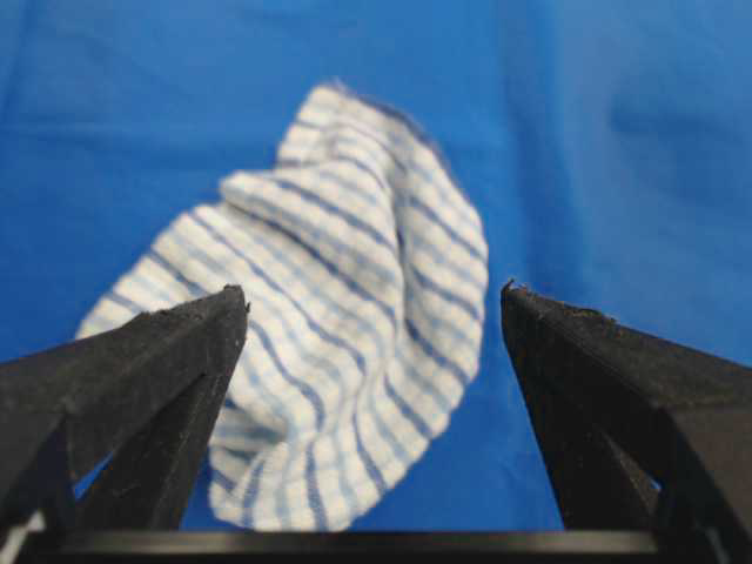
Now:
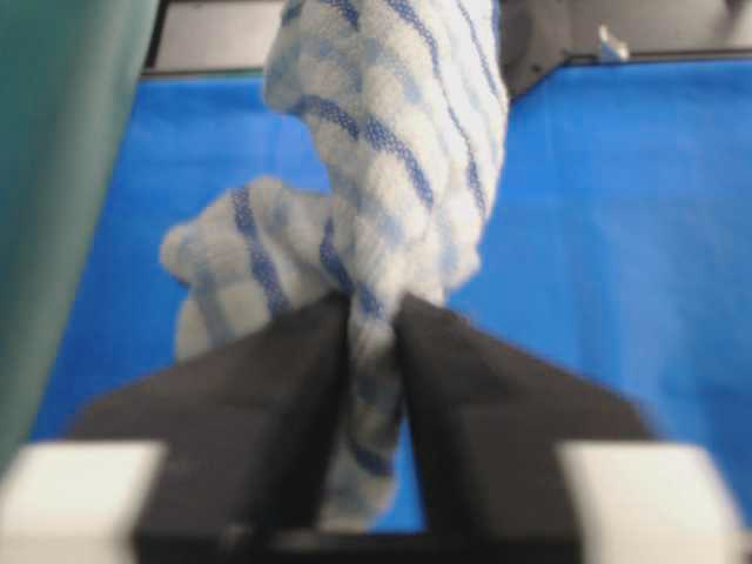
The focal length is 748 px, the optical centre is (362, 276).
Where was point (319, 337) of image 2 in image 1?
on the gripper
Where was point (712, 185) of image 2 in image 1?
out of view
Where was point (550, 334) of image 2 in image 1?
[464, 48]
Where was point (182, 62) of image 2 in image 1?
out of view
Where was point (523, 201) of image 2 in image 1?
out of view
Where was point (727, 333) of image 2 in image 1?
[694, 48]
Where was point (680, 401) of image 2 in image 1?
[633, 130]
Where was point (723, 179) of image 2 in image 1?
out of view
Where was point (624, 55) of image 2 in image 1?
out of view
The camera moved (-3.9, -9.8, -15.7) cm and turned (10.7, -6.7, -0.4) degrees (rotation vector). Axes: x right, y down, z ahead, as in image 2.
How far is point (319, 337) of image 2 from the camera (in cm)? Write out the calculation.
In image 1: it moves with the camera, so can't triangulate
Estimated depth ≈ 12.5 cm
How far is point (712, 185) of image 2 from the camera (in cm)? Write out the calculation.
In image 1: out of view, so can't triangulate
Estimated depth ≈ 68.9 cm
